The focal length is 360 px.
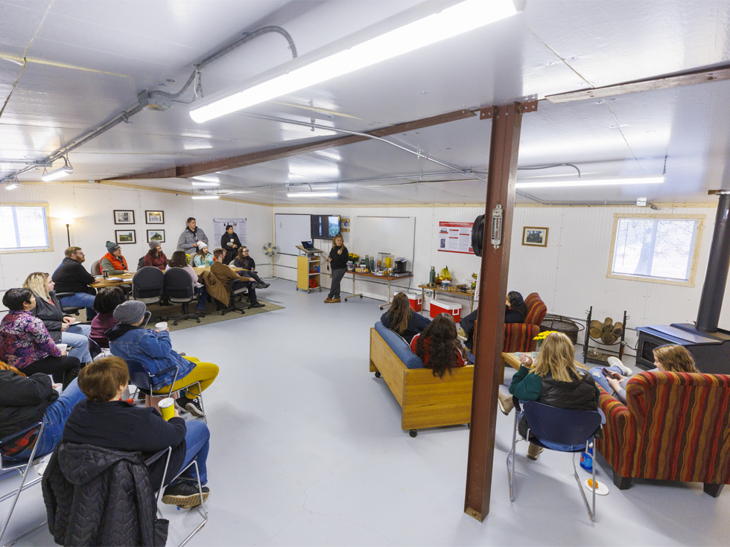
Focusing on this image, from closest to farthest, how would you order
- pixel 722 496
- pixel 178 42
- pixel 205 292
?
pixel 178 42
pixel 722 496
pixel 205 292

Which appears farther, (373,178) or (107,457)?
(373,178)

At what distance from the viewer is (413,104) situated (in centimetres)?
226

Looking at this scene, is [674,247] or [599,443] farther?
[674,247]

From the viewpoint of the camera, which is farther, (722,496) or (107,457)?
(722,496)

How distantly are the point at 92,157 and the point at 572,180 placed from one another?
5685mm

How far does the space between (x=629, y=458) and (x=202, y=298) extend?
22.2 ft

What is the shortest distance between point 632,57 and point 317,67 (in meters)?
1.29

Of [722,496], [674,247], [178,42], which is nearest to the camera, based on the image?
[178,42]

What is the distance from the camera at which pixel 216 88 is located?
81.0 inches

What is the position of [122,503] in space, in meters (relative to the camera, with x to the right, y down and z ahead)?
(-1.09, 1.04, 1.62)

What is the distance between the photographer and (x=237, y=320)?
6.66 meters

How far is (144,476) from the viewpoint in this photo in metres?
1.70

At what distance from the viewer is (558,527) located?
235cm

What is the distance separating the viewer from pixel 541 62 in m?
1.56

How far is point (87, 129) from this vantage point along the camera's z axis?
3.03 meters

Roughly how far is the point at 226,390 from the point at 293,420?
1001 mm

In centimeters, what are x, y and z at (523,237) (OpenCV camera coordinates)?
(289, -67, 651)

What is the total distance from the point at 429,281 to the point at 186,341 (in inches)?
188

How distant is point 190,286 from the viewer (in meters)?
6.19

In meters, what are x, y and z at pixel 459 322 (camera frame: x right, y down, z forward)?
(1.79, 0.93, 6.78)

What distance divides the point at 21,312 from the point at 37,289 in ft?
2.88

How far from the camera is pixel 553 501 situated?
8.45 ft
